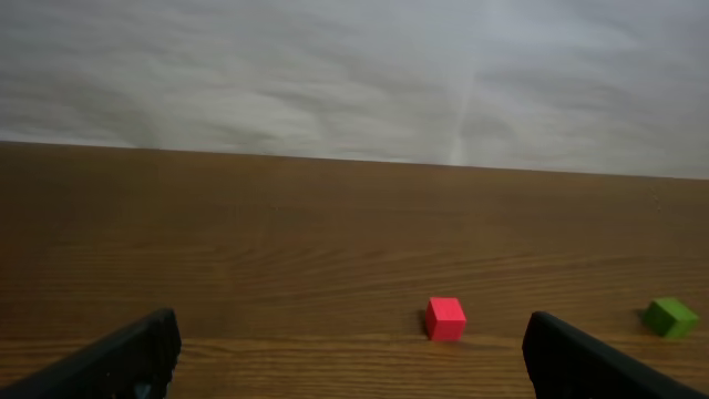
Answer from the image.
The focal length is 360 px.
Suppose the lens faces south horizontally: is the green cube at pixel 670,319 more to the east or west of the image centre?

west

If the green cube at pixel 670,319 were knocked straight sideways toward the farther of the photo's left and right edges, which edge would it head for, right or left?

left

